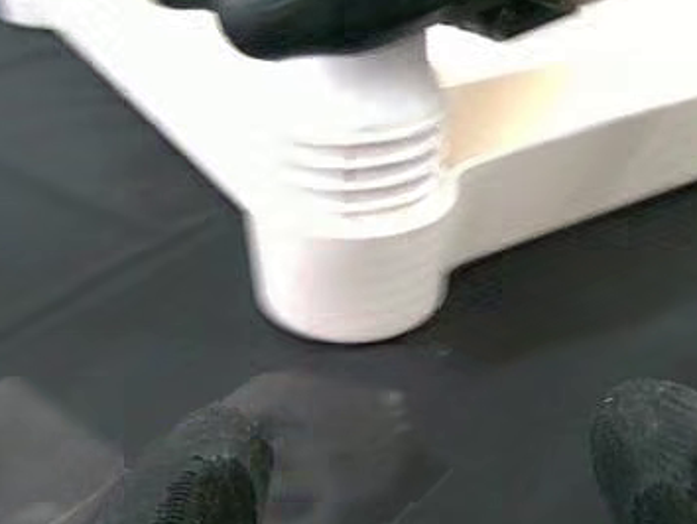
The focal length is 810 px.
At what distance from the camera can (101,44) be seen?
36.8 cm

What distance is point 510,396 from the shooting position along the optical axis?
0.209 m

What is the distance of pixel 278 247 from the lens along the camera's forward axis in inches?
8.37

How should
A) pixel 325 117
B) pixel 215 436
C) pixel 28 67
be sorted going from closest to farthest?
pixel 215 436, pixel 325 117, pixel 28 67

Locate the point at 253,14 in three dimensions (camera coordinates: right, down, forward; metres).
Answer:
(-0.017, -0.044, 0.152)

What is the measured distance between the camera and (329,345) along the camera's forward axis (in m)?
0.228

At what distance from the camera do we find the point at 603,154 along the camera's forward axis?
251 millimetres

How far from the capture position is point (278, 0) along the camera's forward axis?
150 mm

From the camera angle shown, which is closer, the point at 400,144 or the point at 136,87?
the point at 400,144

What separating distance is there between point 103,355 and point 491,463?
11.2cm

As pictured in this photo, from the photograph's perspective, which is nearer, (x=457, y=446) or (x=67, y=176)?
(x=457, y=446)

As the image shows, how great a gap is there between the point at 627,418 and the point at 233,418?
0.148ft

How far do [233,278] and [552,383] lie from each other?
104mm

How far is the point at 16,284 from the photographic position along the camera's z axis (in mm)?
257

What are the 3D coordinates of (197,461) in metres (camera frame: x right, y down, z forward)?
(-0.015, 0.020, 0.081)

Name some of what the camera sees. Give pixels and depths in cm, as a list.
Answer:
- threaded white socket (347, 215): 20.2 cm

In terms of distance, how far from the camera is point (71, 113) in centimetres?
36.1

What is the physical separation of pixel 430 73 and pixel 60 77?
0.260 metres
